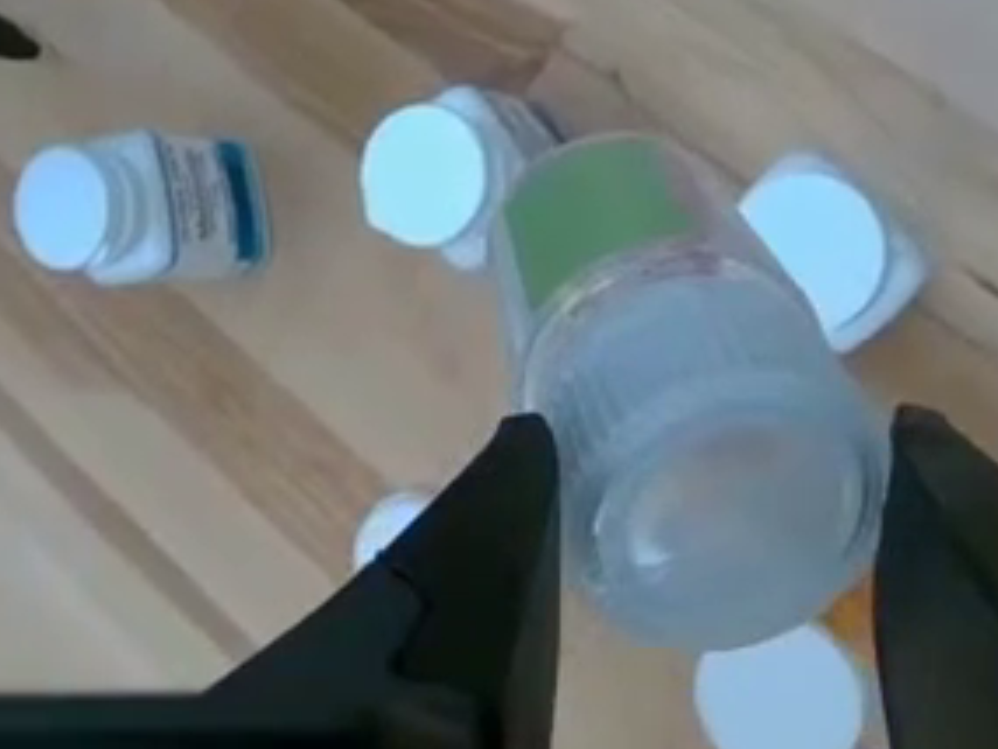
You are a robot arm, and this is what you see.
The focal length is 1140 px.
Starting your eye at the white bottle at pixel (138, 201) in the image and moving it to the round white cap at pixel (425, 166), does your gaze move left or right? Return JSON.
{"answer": "right"}
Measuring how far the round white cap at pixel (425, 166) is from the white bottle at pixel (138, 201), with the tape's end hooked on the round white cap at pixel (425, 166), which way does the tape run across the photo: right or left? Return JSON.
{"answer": "left"}
